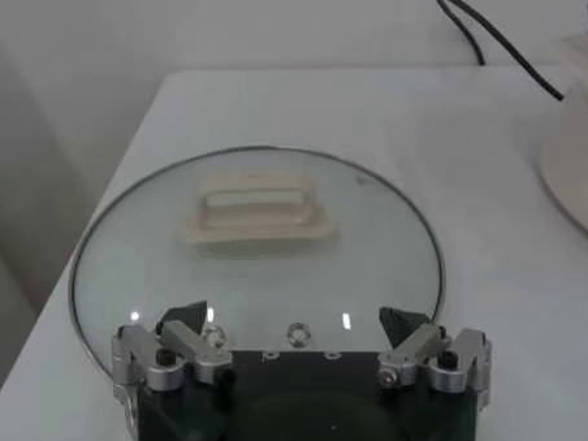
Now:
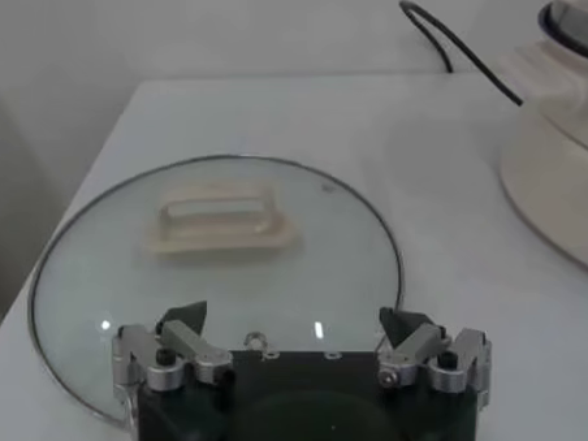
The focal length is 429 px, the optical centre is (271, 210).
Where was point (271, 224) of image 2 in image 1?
[310, 215]
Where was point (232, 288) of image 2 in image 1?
[270, 279]
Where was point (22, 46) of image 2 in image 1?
[54, 37]
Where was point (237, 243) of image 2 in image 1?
[277, 235]
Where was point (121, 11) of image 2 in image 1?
[152, 1]
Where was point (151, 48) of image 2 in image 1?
[180, 40]
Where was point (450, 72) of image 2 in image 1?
[483, 64]
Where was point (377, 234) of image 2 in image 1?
[416, 228]
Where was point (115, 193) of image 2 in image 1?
[149, 183]
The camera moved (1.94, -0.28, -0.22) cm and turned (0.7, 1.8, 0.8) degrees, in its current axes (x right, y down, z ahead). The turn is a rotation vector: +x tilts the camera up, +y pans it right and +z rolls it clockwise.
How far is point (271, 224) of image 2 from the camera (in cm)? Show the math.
Match in image 1: (310, 215)
Lens distortion: small
Without the rotation = (310, 215) rotated by (-0.7, -1.8, -0.8) degrees = (297, 220)
Disparity in x = 297 - 271 = 26 px
Pixels from centre = 297 - 271 = 26 px
Depth = (focal length · move right - pixels from centre · move ahead) / disparity = (429 · 1.94 - 26 · (-0.22)) / 26 = (832.26 - (-5.72)) / 26 = 837.98 / 26 = 32.2 cm
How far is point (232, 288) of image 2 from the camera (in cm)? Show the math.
Match in image 1: (270, 279)
Lens distortion: small
Without the rotation = (270, 279) rotated by (-0.7, -1.8, -0.8) degrees = (258, 285)
Disparity in x = 258 - 232 = 26 px
Pixels from centre = 258 - 271 = -13 px
Depth = (focal length · move right - pixels from centre · move ahead) / disparity = (429 · 1.94 - (-13) · (-0.22)) / 26 = (832.26 - 2.86) / 26 = 829.4 / 26 = 31.9 cm
